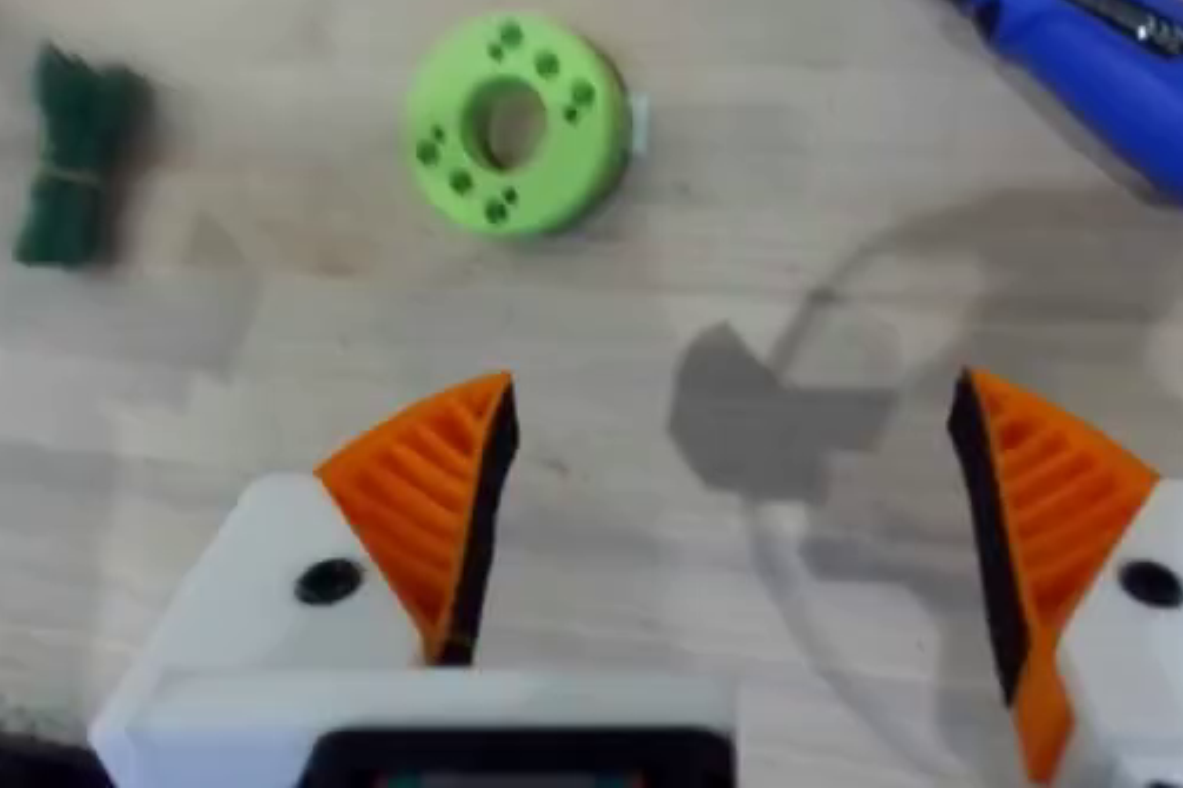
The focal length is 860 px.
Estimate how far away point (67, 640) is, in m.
0.423
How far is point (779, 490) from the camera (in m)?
0.340
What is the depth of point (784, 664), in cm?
34.4
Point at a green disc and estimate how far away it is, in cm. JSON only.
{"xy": [516, 125], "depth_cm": 35.3}
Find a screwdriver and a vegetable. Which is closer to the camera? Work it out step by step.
Screwdriver: at (1120, 59), depth ≈ 26.5 cm
Vegetable: at (74, 156), depth ≈ 38.2 cm
Depths: 26.5 < 38.2
Closer: screwdriver
